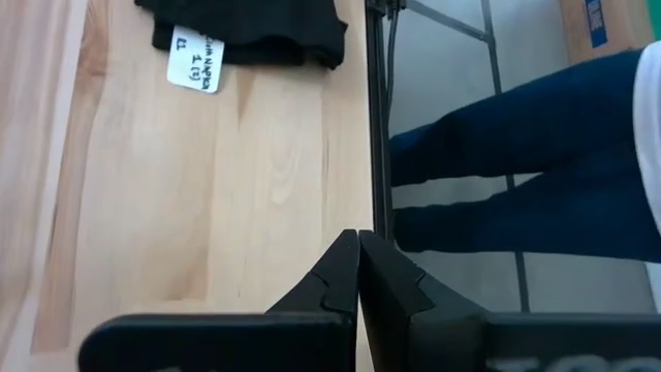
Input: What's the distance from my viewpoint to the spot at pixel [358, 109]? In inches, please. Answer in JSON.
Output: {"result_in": 12.4}
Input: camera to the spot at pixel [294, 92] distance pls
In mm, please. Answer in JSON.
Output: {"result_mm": 285}
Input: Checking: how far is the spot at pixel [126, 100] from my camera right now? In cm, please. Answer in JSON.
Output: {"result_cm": 22.1}
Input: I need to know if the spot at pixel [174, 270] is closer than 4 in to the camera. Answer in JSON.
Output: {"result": false}
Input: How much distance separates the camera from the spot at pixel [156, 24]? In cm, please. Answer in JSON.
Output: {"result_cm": 23.6}
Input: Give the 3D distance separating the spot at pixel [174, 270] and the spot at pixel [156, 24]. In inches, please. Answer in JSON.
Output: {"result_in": 6.8}
